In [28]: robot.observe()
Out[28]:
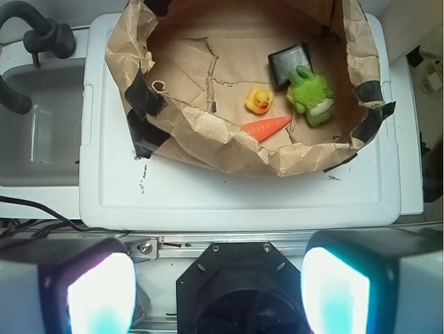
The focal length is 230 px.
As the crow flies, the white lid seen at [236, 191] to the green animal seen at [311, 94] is 14.6cm.
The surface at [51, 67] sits 31.2cm from the camera.
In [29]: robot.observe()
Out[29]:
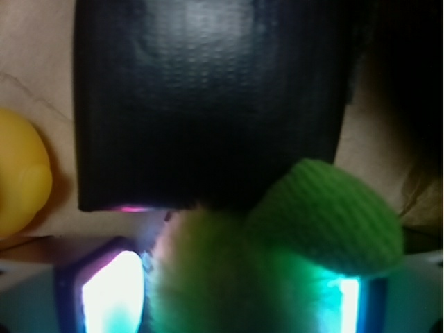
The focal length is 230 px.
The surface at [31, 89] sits 6.1cm from the camera.
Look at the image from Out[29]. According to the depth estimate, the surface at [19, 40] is 5.8cm from the camera.
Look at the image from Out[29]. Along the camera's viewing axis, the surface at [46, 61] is 6.0cm out.
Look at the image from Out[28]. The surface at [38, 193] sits 30.0cm from the camera.
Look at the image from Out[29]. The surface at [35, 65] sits 6.0cm from the camera.
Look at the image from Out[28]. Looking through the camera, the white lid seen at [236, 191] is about 28.6cm away.
